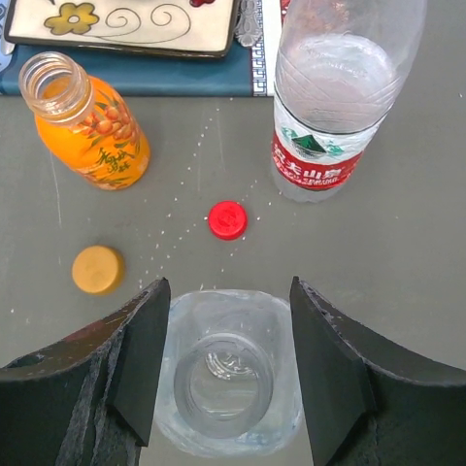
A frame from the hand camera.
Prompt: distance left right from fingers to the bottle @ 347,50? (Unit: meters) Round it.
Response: Right 0.05 metres

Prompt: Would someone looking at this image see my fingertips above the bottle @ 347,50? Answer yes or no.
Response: No

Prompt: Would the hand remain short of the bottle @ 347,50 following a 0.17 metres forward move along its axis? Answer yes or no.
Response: No

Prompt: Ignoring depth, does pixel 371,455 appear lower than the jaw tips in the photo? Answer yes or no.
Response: Yes

